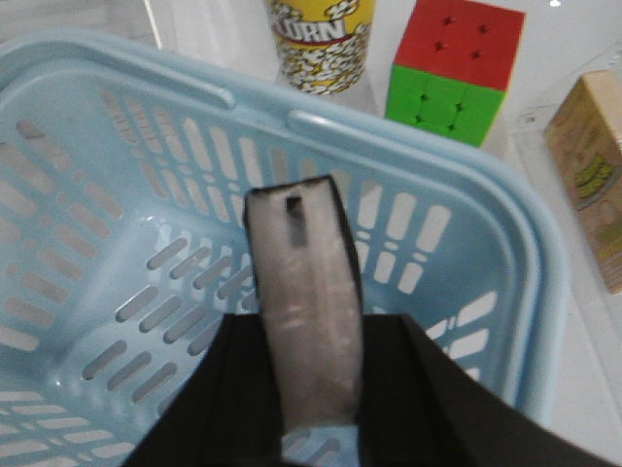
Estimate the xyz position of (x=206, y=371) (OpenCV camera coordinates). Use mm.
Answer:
(-19, 28, 91)

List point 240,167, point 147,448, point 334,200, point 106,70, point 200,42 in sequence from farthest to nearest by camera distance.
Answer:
1. point 200,42
2. point 240,167
3. point 106,70
4. point 334,200
5. point 147,448

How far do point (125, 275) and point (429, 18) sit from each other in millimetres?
325

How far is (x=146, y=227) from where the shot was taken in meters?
0.417

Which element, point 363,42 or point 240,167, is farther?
point 363,42

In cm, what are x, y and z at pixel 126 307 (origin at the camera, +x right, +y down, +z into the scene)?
(-14.5, 6.8, 38.4)

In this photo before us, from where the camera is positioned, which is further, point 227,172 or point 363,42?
point 363,42

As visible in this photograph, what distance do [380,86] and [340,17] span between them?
11.4cm

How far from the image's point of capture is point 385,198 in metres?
0.267

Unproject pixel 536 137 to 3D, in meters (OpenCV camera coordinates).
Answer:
(0.211, -0.078, 0.445)

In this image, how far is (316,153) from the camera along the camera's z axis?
25.4cm

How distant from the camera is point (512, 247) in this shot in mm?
221

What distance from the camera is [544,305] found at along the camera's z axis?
199 millimetres

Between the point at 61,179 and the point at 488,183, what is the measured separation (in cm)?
26.6

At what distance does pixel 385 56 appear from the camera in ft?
1.616

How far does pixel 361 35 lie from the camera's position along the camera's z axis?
0.412m

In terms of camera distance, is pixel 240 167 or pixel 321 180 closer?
pixel 321 180

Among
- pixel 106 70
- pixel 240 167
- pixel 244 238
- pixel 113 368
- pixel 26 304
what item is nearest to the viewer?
pixel 106 70

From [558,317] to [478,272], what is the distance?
0.197 feet

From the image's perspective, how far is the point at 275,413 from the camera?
0.278ft

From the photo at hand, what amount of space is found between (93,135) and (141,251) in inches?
4.88

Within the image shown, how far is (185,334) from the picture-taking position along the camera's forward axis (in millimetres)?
374
